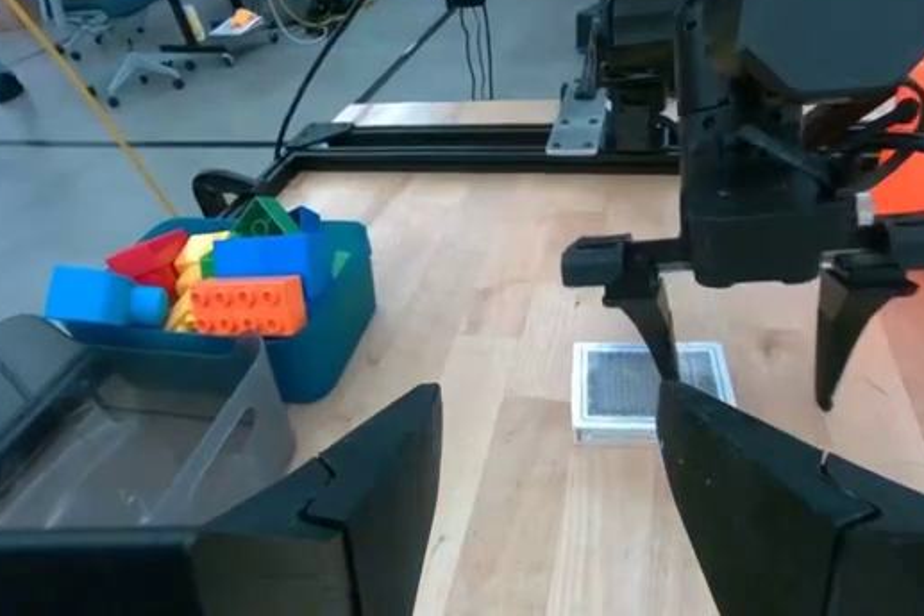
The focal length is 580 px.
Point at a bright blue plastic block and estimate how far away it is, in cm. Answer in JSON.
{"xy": [292, 252], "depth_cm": 34.1}
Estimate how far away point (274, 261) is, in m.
0.341
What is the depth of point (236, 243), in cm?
34.4
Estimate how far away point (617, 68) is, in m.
0.517
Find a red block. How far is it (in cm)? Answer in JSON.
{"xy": [143, 261], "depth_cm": 39.5}
